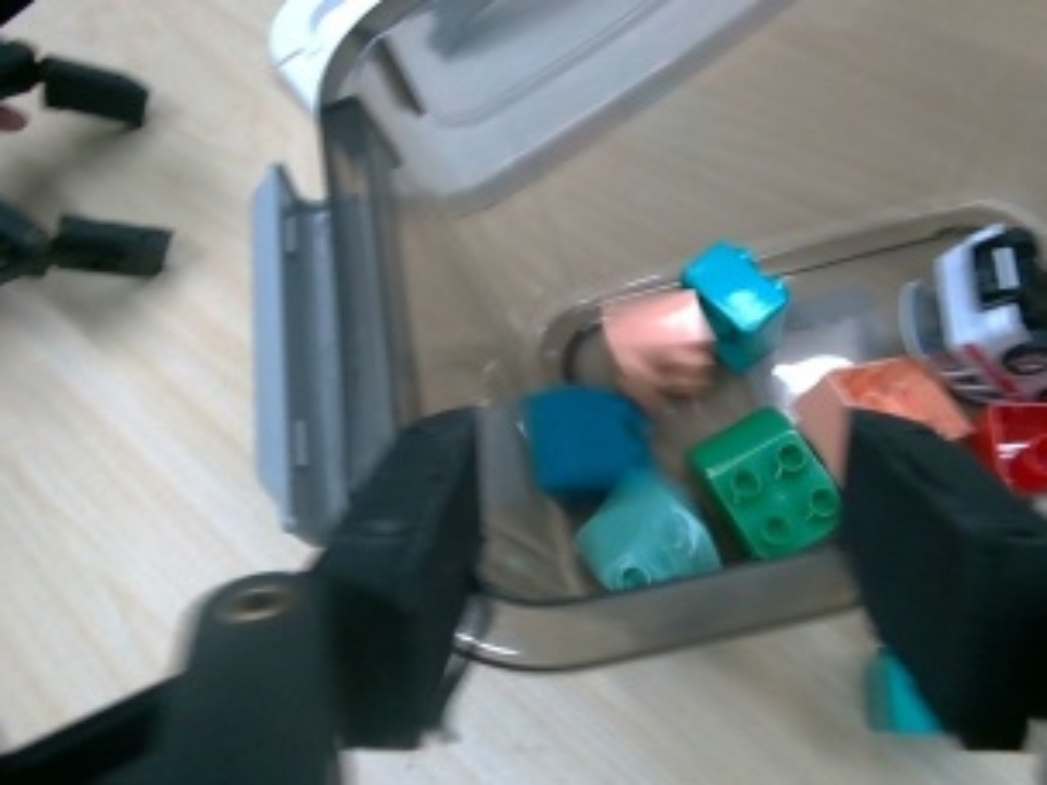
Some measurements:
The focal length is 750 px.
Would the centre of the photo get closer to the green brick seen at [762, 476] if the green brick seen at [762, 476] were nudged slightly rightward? no
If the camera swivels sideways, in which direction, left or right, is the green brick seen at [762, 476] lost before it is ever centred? left
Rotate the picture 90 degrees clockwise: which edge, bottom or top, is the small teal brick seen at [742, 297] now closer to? bottom
